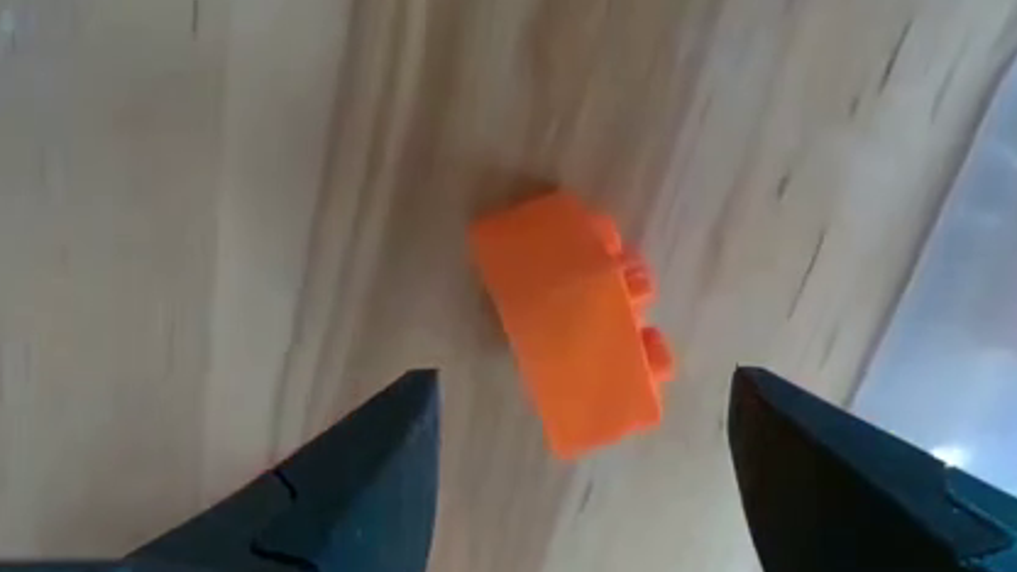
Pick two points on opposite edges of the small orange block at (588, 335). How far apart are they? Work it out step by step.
Real span ≈ 4.4 cm
Edge pixels: (533, 194), (627, 433)
Apparent span = √((627 − 533)² + (433 − 194)²) = 257 px
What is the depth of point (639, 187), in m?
0.15
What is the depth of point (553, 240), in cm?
12.9
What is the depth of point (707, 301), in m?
0.16
